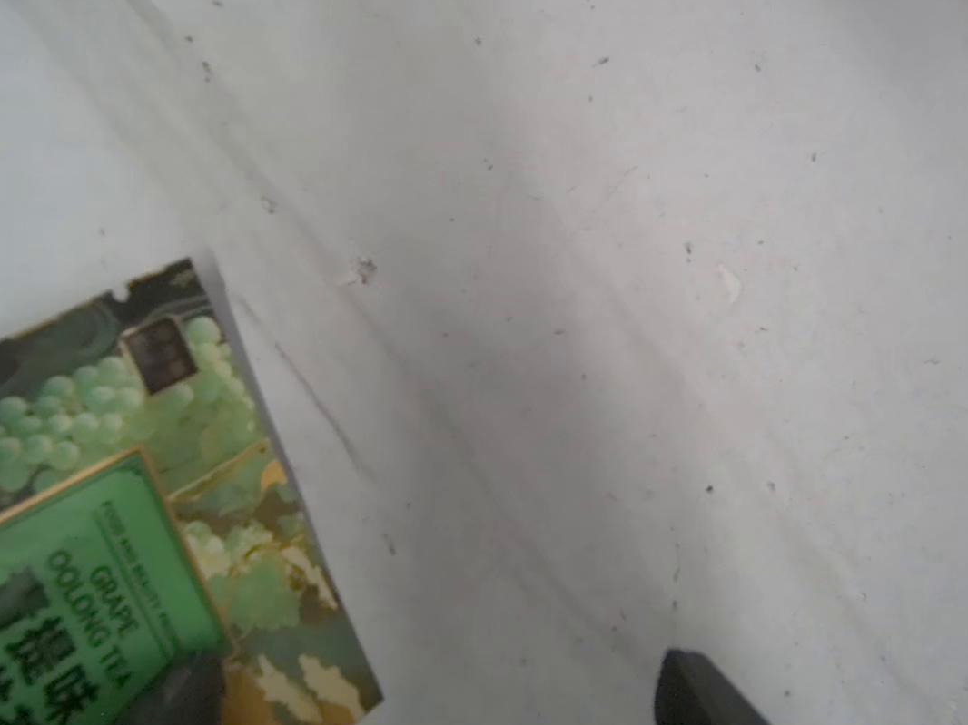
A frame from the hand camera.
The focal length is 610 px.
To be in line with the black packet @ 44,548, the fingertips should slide 5.9 centimeters to the left.
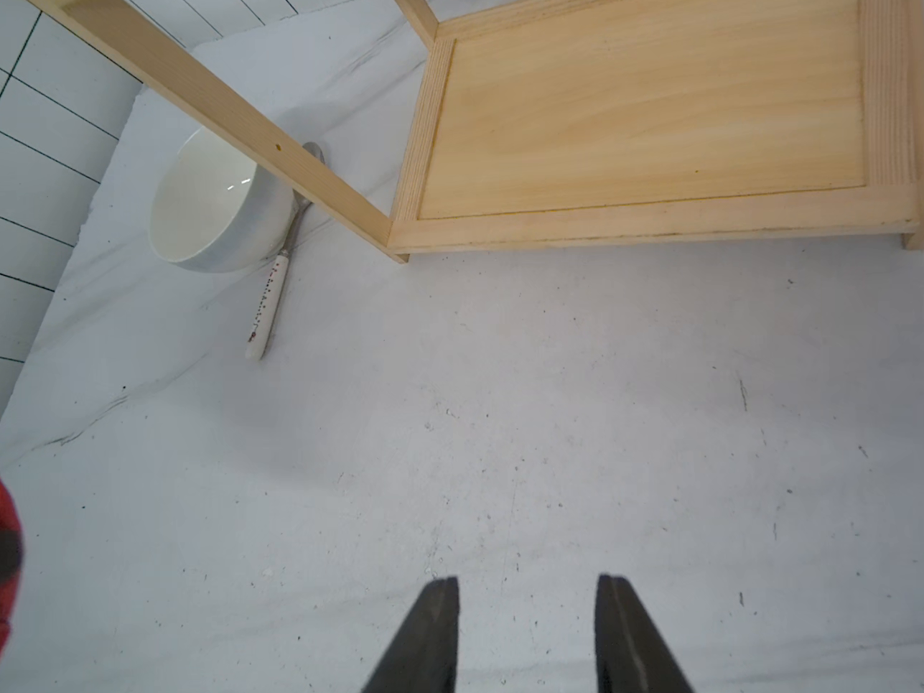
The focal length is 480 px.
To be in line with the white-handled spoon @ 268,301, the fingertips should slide 21.0 centimeters to the left.
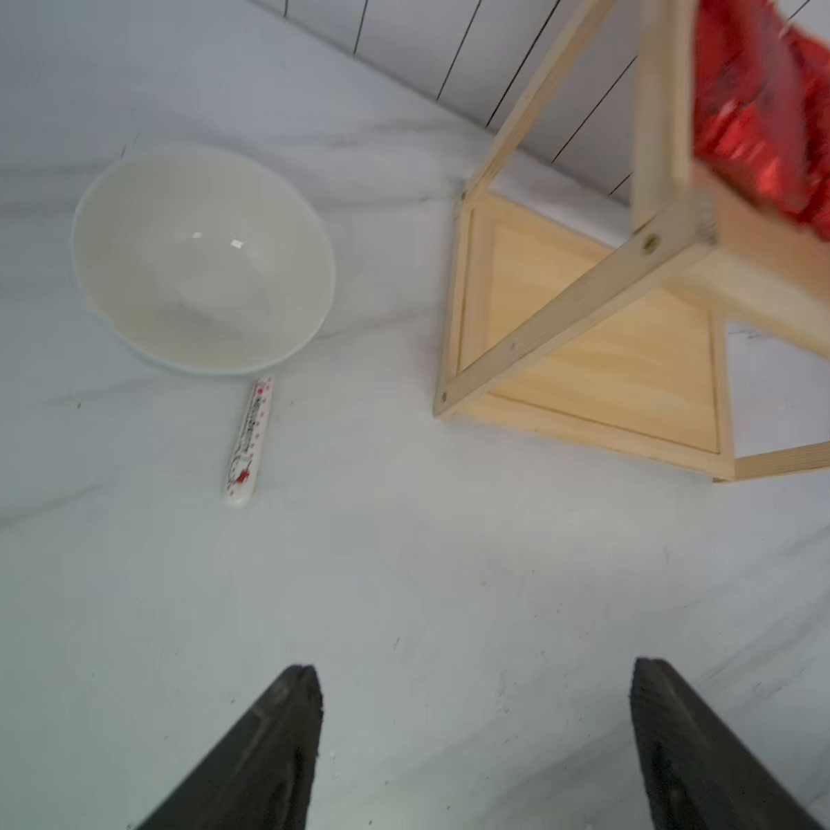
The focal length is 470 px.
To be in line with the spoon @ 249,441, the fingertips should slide 12.8 centimeters to the left.
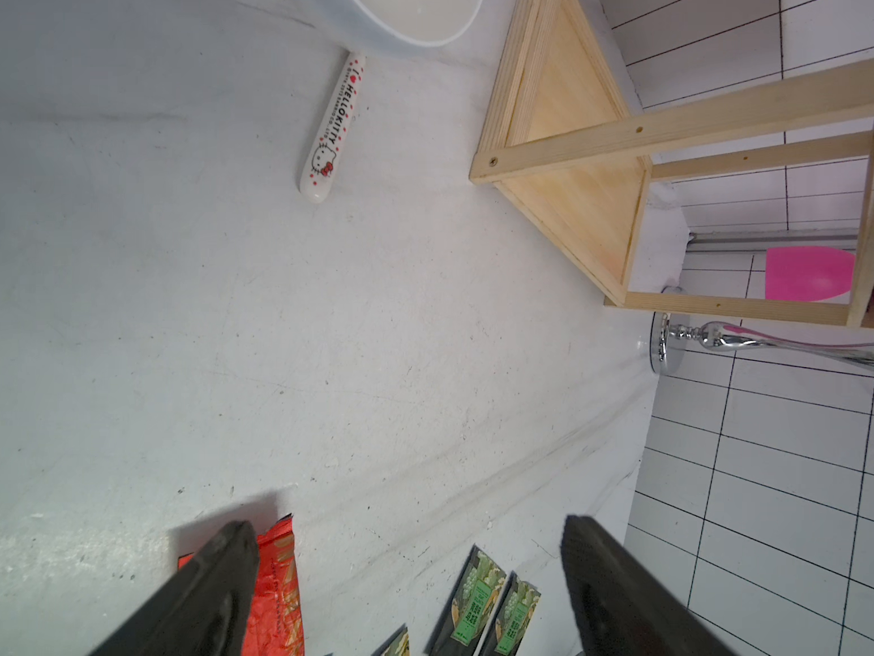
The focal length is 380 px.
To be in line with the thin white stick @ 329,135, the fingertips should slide 3.6 centimeters to the left.
